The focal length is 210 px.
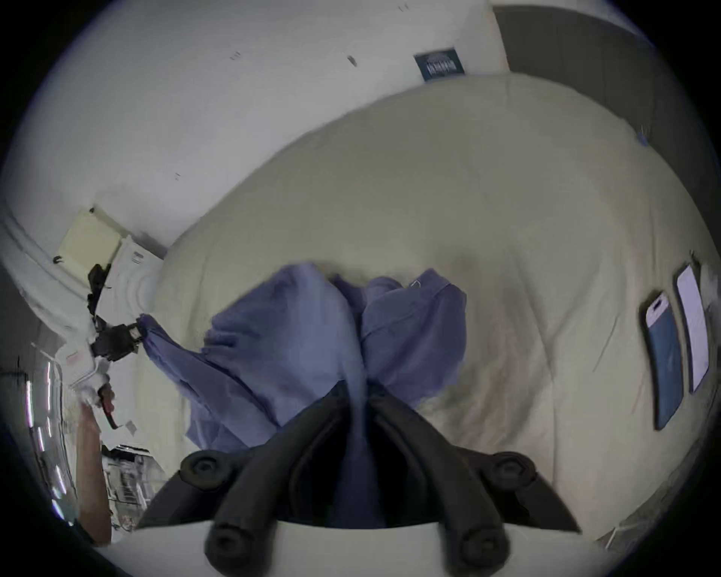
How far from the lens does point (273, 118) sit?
2.056 feet

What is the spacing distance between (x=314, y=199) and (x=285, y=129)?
0.604m

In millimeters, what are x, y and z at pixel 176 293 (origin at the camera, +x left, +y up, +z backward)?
(653, -17, -571)

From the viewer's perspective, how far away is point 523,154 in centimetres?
21.7

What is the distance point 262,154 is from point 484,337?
1019 millimetres

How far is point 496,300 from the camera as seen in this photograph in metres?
0.177

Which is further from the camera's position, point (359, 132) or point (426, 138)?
point (359, 132)

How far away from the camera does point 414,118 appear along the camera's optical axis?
0.385 meters

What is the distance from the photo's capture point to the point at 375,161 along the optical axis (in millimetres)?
353

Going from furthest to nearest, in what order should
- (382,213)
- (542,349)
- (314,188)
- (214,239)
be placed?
(214,239), (314,188), (382,213), (542,349)

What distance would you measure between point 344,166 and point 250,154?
0.664 m

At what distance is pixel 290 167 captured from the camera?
0.547m

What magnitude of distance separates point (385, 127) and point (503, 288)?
460 mm

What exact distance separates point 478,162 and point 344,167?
0.861ft

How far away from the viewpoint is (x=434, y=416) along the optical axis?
16.1 cm

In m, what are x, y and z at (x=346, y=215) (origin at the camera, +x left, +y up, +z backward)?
(0.021, 0.112, -0.315)

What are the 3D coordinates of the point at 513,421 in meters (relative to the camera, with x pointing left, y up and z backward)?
(-0.131, -0.113, -0.129)

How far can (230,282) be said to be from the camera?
0.397 metres

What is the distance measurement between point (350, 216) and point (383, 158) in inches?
5.81

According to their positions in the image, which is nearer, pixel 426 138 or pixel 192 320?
pixel 426 138

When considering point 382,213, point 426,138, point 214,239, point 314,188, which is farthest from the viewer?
point 214,239

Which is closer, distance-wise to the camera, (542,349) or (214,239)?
(542,349)

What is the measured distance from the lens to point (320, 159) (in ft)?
1.546
